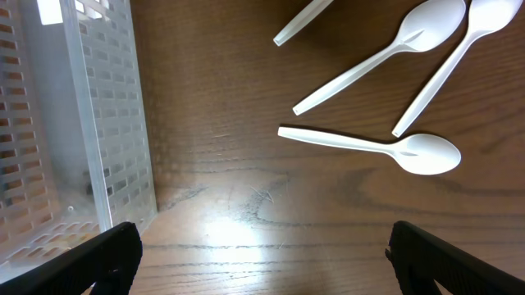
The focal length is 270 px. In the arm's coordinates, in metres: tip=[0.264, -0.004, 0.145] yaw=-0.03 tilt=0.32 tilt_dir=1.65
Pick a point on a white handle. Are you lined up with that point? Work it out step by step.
White handle: at (347, 78)
Where the gripper would land: (267, 164)
Offset right in the image ~ 0.070 m
Offset up in the image ~ 0.079 m
Image right, in the arm's axes = (cos(yaw), sin(yaw)) = (cos(-0.03), sin(-0.03)) = (1.000, -0.030)
Image up, in the arm's axes = (-sin(yaw), cos(yaw)) = (0.030, 1.000)
Move = offset right * image right + offset up * image up = 0.070 * (1.000, -0.030) + 0.079 * (0.030, 1.000) = (0.072, 0.077) m
Goal = tip + move = (0.264, -0.004) + (0.072, 0.077) = (0.336, 0.073) m
Length of the move = sqrt(0.072**2 + 0.077**2) = 0.105 m
Lined up (within 0.02 m)? 0.105 >= 0.02, so no
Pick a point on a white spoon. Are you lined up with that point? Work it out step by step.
White spoon: at (496, 17)
Where the gripper would land: (267, 164)
Offset right in the image ~ 0.189 m
Offset up in the image ~ 0.127 m
Image right, in the arm's axes = (cos(yaw), sin(yaw)) = (cos(-0.03), sin(-0.03)) = (1.000, -0.030)
Image up, in the arm's axes = (-sin(yaw), cos(yaw)) = (0.030, 1.000)
Move = offset right * image right + offset up * image up = 0.189 * (1.000, -0.030) + 0.127 * (0.030, 1.000) = (0.193, 0.121) m
Goal = tip + move = (0.264, -0.004) + (0.193, 0.121) = (0.457, 0.117) m
Length of the move = sqrt(0.193**2 + 0.121**2) = 0.228 m
Lined up (within 0.02 m)? 0.228 >= 0.02, so no
